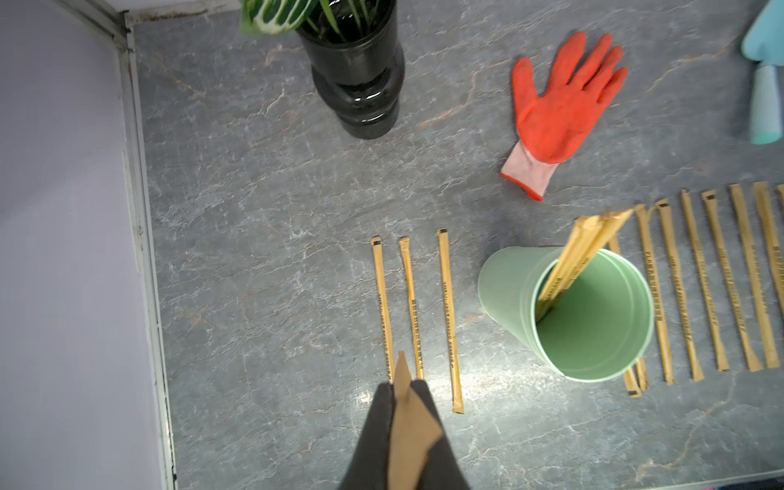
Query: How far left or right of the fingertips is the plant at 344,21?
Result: Left 1.8 inches.
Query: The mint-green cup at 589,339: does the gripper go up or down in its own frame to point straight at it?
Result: Down.
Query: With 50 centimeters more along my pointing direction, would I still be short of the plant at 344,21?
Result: No.
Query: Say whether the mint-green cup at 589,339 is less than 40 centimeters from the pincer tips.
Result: Yes.
